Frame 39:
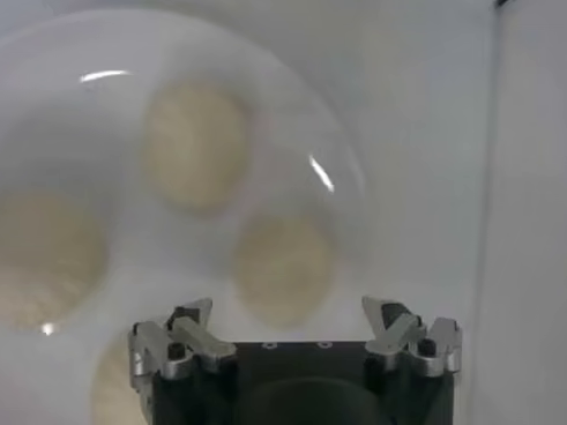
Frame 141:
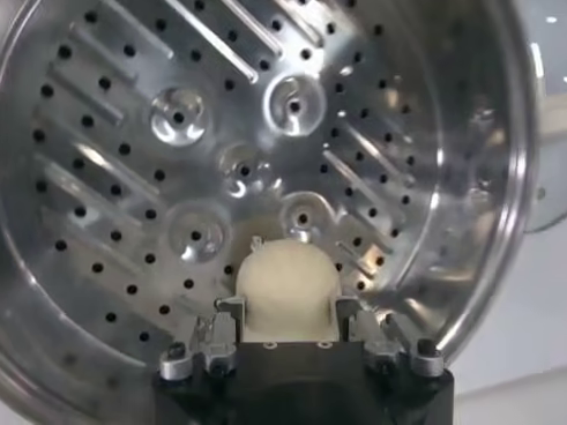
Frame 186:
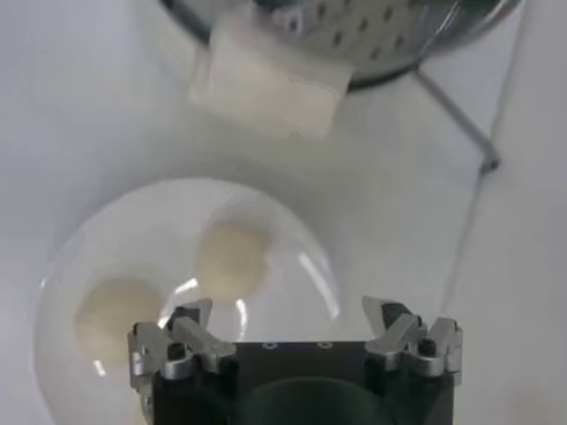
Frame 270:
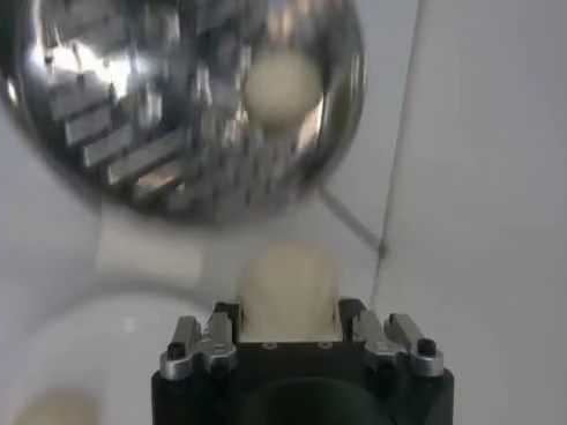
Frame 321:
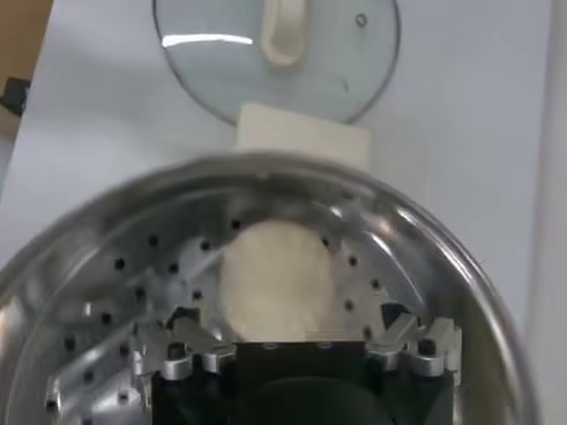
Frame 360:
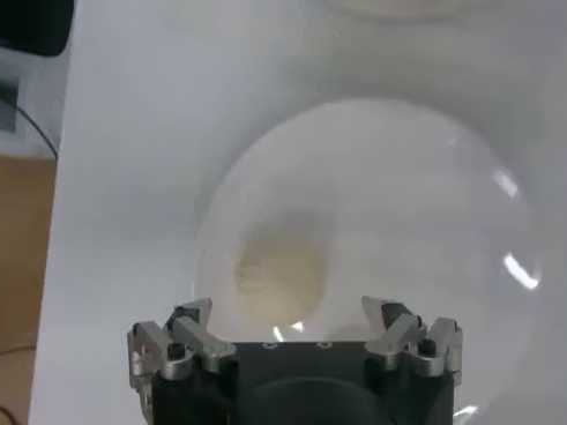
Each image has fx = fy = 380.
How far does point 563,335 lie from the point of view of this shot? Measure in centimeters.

36.4 centimetres

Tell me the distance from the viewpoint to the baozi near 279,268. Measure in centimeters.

33.3 centimetres

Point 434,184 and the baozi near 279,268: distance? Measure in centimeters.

15.4 centimetres

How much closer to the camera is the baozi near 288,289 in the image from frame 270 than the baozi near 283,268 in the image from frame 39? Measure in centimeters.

7.1 centimetres

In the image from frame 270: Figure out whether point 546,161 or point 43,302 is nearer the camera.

Point 43,302

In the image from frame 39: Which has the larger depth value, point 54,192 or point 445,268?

Point 445,268

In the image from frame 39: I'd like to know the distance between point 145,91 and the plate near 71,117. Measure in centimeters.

4.9 centimetres

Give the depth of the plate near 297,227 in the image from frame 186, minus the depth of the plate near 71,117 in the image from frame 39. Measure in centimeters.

15.0 centimetres

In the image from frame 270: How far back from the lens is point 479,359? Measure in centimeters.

62.1 centimetres

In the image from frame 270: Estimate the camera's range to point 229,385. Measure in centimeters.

13.9 centimetres

